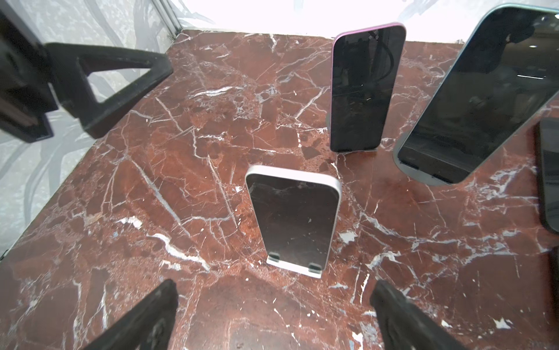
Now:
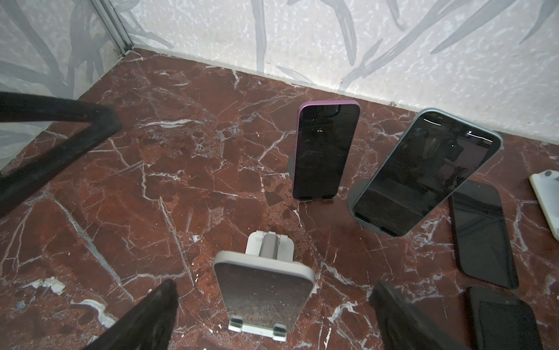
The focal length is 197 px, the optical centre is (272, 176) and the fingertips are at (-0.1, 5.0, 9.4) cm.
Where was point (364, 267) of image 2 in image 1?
[411, 219]
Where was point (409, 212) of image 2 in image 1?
[468, 151]
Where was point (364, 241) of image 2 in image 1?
[412, 192]
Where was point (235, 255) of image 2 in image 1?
[263, 168]
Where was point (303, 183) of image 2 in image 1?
[340, 132]
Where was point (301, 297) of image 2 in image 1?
[328, 221]
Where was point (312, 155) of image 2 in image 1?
[348, 99]
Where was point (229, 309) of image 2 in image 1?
[267, 246]
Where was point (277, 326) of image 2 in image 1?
[312, 264]
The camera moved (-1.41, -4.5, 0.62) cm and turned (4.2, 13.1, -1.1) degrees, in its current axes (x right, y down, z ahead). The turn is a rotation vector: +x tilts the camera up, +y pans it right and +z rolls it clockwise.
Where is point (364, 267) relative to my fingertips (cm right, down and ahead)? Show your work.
In image 1: (411, 219)
Lens distortion: small, but non-square pixels can throw off triangulation
Estimated depth ≈ 27.3 cm
Right of the camera ≈ 12.9 cm
Down from the camera ≈ 11.8 cm
Offset = (right, down, depth) - fingertips = (12.9, 11.8, 27.3) - (-0.1, 5.0, 9.4) = (13.0, 6.8, 17.9) cm
Is that point where the fingertips would close? no
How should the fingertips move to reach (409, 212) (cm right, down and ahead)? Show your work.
In image 1: (468, 151)
Lens distortion: small, but non-square pixels can throw off triangulation
Estimated depth ≈ 23.6 cm
Right of the camera ≈ 16.5 cm
Down from the camera ≈ 4.0 cm
Offset = (right, down, depth) - fingertips = (16.5, 4.0, 23.6) - (-0.1, 5.0, 9.4) = (16.6, -1.0, 14.2) cm
Is that point where the fingertips would close? no
